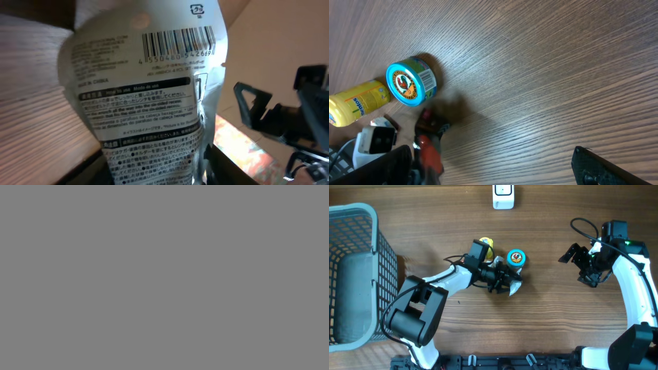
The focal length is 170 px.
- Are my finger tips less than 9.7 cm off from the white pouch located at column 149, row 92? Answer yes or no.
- yes
